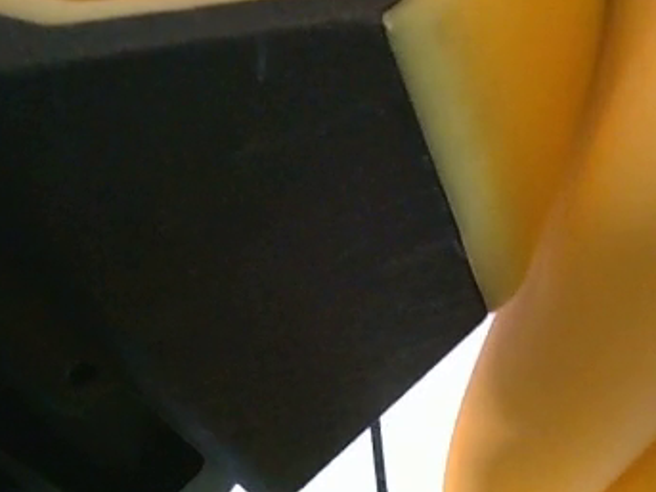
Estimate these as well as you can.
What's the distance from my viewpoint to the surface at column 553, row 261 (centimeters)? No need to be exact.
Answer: The range from the camera to the surface at column 553, row 261 is 9 cm.
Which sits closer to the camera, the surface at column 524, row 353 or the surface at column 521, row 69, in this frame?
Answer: Of the surface at column 524, row 353 and the surface at column 521, row 69, the camera is closer to the surface at column 521, row 69.
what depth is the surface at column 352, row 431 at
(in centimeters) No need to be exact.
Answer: The surface at column 352, row 431 appears at a camera distance of 8 cm.
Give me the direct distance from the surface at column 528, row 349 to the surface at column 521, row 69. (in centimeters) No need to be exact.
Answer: Between the surface at column 528, row 349 and the surface at column 521, row 69, the distance is 4 cm.
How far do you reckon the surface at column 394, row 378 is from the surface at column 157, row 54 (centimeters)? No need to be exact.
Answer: Taking depth into account, the surface at column 394, row 378 and the surface at column 157, row 54 are 4 cm apart.
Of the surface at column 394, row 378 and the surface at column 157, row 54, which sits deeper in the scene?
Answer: Seen from the camera, of the surface at column 394, row 378 and the surface at column 157, row 54 the further one is the surface at column 394, row 378.
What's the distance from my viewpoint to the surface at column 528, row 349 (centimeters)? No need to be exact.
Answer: The distance between the lens and the surface at column 528, row 349 is 9 cm.
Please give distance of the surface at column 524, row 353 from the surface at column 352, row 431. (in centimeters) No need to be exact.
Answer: As the crow flies, the surface at column 524, row 353 to the surface at column 352, row 431 is 3 cm.
